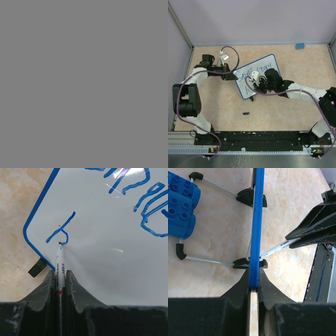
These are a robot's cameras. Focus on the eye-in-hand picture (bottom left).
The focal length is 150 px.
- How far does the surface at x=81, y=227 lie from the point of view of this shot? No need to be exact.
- around 17 cm
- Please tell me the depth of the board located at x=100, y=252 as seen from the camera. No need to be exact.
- around 18 cm
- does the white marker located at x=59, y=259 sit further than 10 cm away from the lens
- yes
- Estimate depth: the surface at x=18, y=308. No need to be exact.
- around 3 cm
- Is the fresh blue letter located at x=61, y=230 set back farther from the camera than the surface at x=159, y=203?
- yes
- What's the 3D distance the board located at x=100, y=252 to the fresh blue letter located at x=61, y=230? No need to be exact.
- around 5 cm
